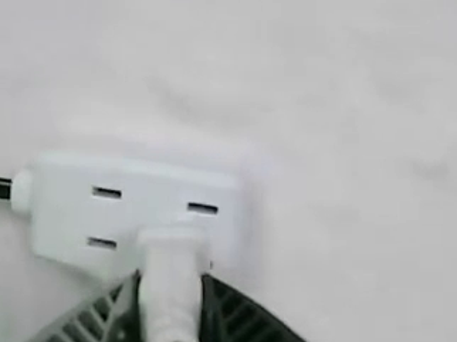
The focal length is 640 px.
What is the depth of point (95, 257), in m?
0.167
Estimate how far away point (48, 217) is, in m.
0.167
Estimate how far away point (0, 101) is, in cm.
17.5
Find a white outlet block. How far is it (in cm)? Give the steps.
Position in the image: (87, 203)
Endpoints: (14, 209), (243, 232)
Apparent size = √((243 - 14)² + (232 - 209)²) = 230 px
Physical size ≈ 6.2 cm
Depth = focal length × physical size / apparent size = 640 × 6.2 / 230 = 17.3 cm
